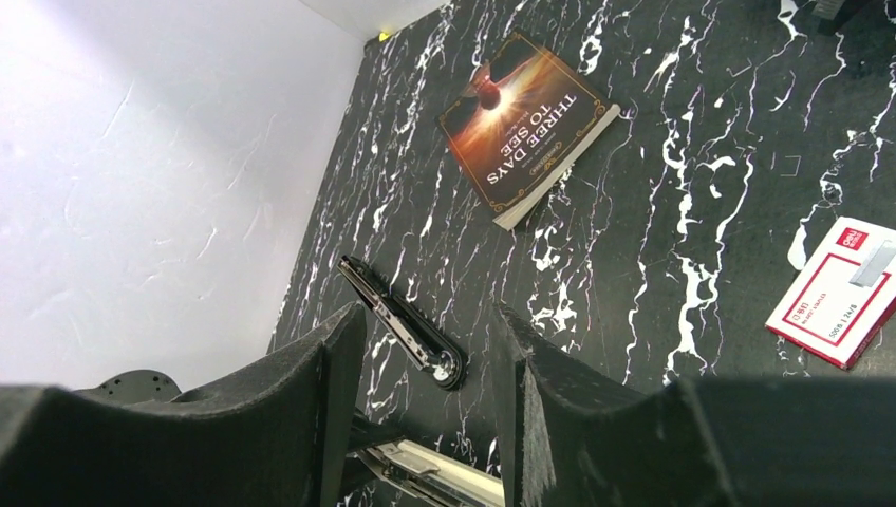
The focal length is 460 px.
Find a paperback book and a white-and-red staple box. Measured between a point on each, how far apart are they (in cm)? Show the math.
Paperback book: at (529, 120), depth ≈ 44.9 cm
White-and-red staple box: at (840, 290), depth ≈ 23.1 cm
Gap across the image ≈ 19.3 cm
Depth gap = 44.9 − 23.1 = 21.8 cm
Distance = √(gap across the image² + depth gap²) = √(19.3² + 21.8²) = 29.1 cm
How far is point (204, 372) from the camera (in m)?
0.798
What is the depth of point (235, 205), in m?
0.806
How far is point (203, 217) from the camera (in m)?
0.777
